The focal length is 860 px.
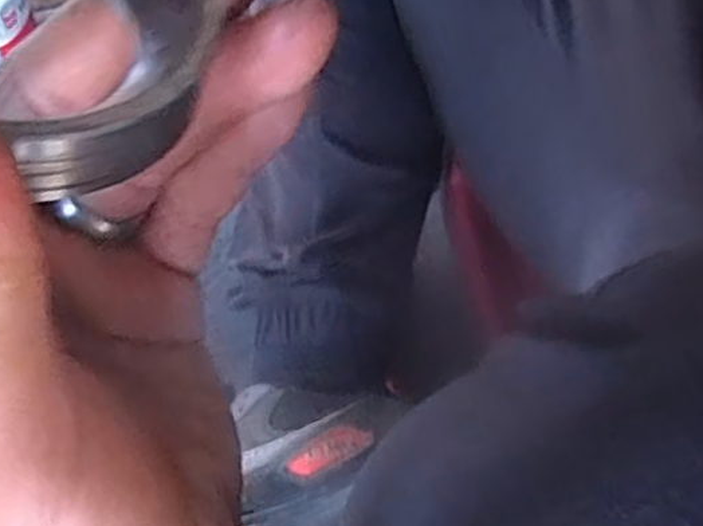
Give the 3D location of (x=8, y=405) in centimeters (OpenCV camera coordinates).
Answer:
(-4.6, 1.9, 10.8)

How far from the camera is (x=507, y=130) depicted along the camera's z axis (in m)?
0.533

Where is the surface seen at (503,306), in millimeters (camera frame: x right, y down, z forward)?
(91, 29, 563)

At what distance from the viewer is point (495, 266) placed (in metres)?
0.574

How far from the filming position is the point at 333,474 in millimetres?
488

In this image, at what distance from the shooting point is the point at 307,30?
0.145 m

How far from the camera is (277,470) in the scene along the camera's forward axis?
48.5cm

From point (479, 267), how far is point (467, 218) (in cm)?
3.6

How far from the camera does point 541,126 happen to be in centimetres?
49.7

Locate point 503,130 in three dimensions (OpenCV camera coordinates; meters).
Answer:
(0.083, -0.074, 0.537)

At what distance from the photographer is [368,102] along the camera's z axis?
1.890 feet

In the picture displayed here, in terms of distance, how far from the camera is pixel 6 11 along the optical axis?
0.485 m

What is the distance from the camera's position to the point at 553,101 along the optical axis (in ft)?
1.580
